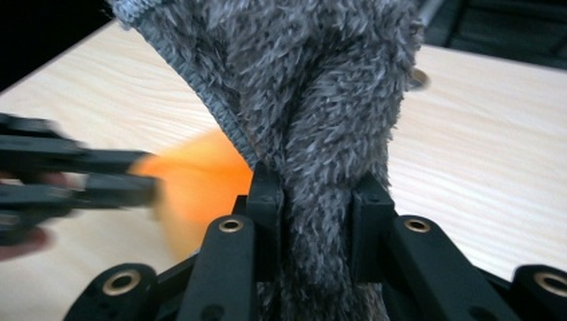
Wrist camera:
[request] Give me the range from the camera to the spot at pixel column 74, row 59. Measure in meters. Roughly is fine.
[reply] 0.49 meters.
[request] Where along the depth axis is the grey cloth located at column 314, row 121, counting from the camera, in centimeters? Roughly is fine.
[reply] 8 centimeters.
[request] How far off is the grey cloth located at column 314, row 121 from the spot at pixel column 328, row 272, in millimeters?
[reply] 42 millimeters.
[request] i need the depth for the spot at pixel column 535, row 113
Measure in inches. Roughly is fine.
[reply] 13 inches.
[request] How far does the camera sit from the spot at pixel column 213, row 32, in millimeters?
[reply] 78 millimeters.
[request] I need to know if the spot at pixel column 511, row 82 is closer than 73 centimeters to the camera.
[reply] Yes.
